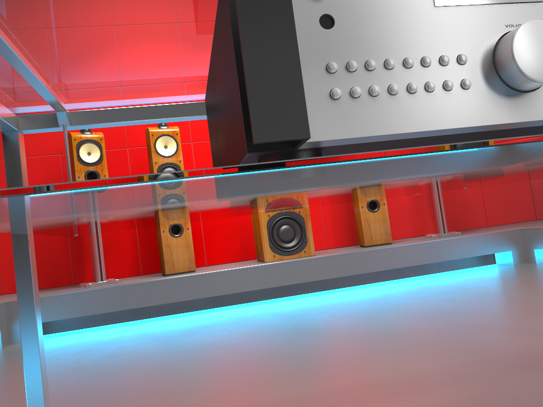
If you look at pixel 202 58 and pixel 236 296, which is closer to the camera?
pixel 202 58

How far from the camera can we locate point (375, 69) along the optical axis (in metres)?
0.33

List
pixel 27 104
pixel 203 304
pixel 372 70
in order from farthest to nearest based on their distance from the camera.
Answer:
pixel 203 304 > pixel 27 104 > pixel 372 70

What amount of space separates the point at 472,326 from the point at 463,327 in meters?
0.04

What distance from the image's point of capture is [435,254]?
3.22 m

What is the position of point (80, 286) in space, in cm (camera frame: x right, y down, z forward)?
(-129, 56, 317)

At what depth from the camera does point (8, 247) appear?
3470 millimetres

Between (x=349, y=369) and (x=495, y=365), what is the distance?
1.33 feet

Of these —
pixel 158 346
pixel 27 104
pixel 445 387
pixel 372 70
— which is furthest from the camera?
pixel 158 346

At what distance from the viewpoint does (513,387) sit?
112 centimetres

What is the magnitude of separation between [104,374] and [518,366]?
4.56ft

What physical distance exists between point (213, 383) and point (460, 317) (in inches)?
42.0

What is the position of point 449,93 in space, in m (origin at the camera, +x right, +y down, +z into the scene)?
(0.13, -0.08, 0.34)

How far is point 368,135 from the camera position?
33 cm

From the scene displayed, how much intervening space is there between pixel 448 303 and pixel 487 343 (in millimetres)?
742

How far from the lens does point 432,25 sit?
1.13ft

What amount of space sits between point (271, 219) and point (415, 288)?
3.38 feet

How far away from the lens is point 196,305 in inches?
122

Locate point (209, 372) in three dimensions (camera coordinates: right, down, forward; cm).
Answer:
(-21, 57, 160)

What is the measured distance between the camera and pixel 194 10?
0.50 meters

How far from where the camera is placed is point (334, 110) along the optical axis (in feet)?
1.07

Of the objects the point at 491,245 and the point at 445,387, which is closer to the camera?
the point at 445,387

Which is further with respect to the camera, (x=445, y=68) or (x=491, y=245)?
(x=491, y=245)
